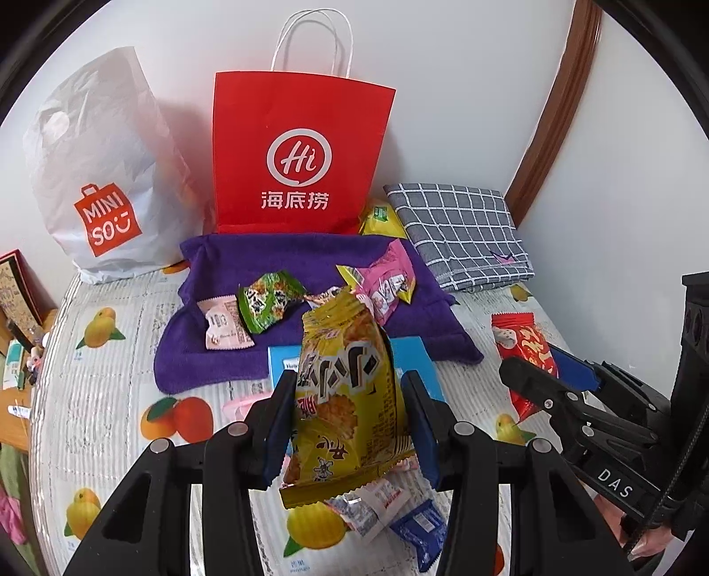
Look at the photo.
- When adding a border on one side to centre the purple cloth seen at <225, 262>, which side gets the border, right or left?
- left
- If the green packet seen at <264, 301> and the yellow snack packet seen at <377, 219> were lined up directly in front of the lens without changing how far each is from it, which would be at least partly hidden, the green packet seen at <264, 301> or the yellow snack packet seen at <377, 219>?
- the yellow snack packet
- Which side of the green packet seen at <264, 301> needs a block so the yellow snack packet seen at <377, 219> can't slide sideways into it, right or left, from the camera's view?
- right
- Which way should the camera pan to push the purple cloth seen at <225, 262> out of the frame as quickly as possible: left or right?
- right
